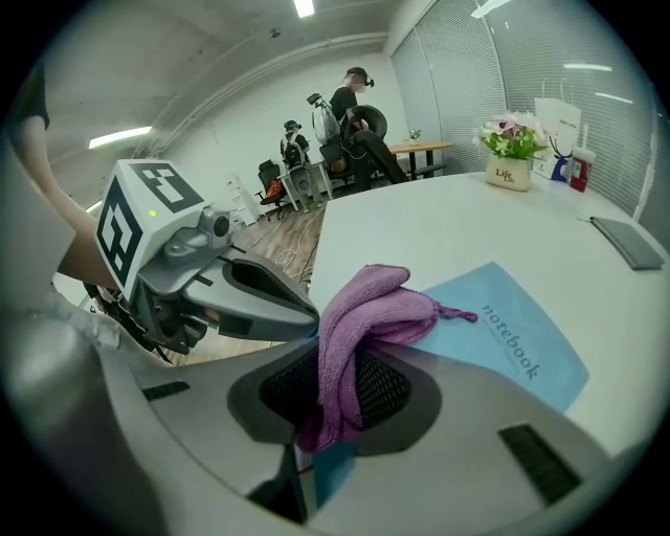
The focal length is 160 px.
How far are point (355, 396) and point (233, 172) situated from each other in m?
4.626

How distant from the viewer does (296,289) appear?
0.151 meters

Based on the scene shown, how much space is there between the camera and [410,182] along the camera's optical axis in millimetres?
414

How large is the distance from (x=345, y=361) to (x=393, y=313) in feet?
0.137

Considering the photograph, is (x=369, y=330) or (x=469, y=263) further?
(x=469, y=263)

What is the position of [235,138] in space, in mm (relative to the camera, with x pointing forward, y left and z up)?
(2668, 2341, 2881)

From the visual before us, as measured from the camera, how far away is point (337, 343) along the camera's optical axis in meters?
0.089

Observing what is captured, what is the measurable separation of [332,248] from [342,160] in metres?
3.229

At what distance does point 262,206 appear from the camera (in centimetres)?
368.5

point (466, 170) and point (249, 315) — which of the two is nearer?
point (249, 315)

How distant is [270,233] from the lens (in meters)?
2.745

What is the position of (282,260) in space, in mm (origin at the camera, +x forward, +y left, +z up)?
(1906, 688, 55)

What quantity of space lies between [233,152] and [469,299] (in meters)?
4.600

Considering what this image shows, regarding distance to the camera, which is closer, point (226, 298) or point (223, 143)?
point (226, 298)

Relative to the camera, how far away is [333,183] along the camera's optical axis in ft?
10.807

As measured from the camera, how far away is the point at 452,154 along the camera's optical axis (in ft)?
5.069

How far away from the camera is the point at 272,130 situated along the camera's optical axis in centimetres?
261.6

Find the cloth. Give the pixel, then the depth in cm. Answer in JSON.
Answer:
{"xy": [356, 314], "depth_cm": 9.7}
